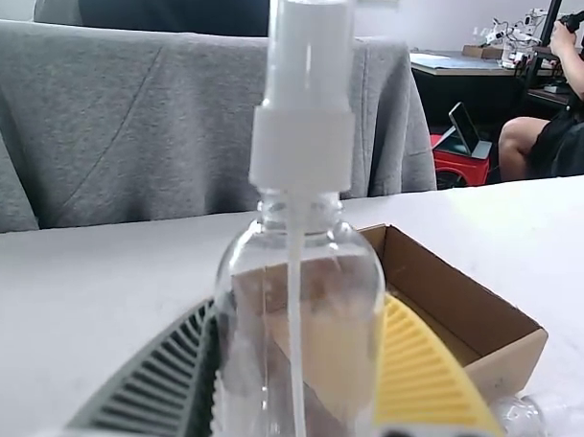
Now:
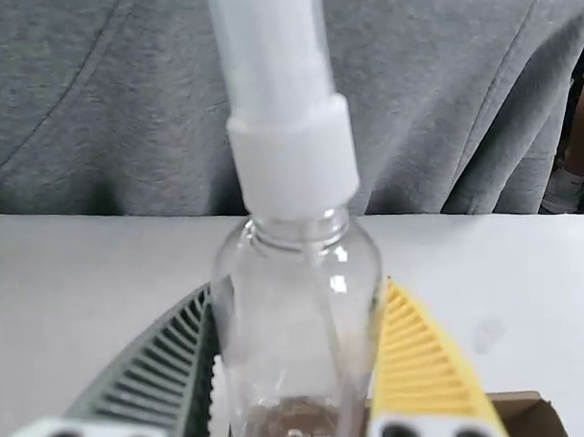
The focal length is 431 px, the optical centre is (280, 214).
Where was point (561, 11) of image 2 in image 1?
[387, 53]
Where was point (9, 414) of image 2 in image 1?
[101, 305]
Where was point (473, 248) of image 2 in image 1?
[389, 211]
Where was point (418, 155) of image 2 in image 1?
hidden
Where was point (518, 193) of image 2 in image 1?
[417, 180]
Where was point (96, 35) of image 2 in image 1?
[134, 98]
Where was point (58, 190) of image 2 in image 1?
[108, 208]
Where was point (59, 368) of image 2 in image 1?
[128, 284]
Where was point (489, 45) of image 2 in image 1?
[350, 76]
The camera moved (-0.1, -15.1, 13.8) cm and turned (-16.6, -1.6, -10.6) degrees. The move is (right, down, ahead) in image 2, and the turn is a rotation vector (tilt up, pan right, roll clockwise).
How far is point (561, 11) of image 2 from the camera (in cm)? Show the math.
In image 1: (387, 53)
Lens distortion: small
Corrected for the turn = (387, 53) rotated by (16.6, 1.6, 10.6) degrees = (464, -83)
Disparity in x = 464 - 561 = -97 px
Pixels from centre = 464 - 280 = 184 px
Depth = (focal length × move right - pixels from centre × move ahead) / disparity = (431 × (-0.1) - 184 × 13.8) / (-97) = (-43.1 - 2539.2) / (-97) = -2582.3 / (-97) = 26.6 cm
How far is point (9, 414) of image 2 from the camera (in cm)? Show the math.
In image 1: (101, 305)
Lens distortion: small
Corrected for the turn = (101, 305) rotated by (16.6, 1.6, 10.6) degrees = (114, 146)
Disparity in y = 146 - 414 = -268 px
Pixels from centre = 146 - 214 = -68 px
Depth = (focal length × move down - pixels from centre × move ahead) / disparity = (431 × (-15.1) - (-68) × 13.8) / (-268) = (-6508.1 - (-938.4)) / (-268) = -5569.7 / (-268) = 20.8 cm
